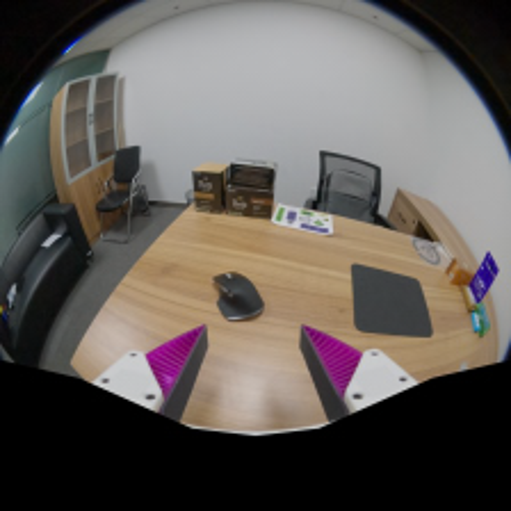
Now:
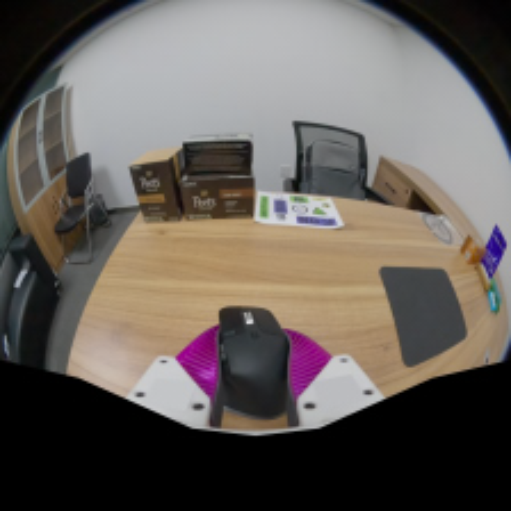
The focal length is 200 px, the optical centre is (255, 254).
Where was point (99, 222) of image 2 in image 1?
[139, 210]
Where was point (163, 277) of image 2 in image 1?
[205, 243]
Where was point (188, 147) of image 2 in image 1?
[234, 166]
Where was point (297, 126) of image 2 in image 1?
[323, 155]
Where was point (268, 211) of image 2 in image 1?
[281, 217]
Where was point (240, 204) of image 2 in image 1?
[262, 208]
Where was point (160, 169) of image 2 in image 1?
[214, 177]
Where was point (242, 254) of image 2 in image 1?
[258, 239]
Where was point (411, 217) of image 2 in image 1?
[401, 239]
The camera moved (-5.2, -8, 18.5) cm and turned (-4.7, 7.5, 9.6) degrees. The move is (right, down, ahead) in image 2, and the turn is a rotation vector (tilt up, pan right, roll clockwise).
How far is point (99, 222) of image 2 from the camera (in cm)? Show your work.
Match in image 1: (139, 210)
Lens distortion: too large to triangulate
Depth: about 155.6 cm
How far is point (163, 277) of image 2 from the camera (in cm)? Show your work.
Match in image 1: (205, 243)
Lens distortion: too large to triangulate
Depth: about 30.8 cm
